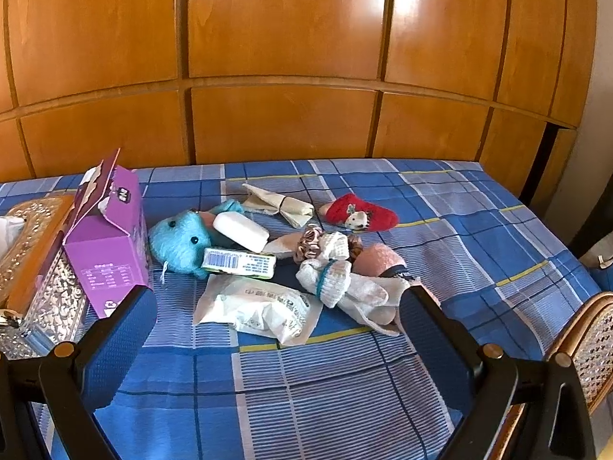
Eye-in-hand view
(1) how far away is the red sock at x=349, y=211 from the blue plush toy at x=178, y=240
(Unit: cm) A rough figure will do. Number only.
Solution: 23
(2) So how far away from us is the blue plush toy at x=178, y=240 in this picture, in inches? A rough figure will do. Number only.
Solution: 12
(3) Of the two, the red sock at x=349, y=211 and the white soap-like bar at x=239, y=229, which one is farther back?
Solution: red sock
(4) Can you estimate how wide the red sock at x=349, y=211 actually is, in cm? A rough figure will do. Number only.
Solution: 4
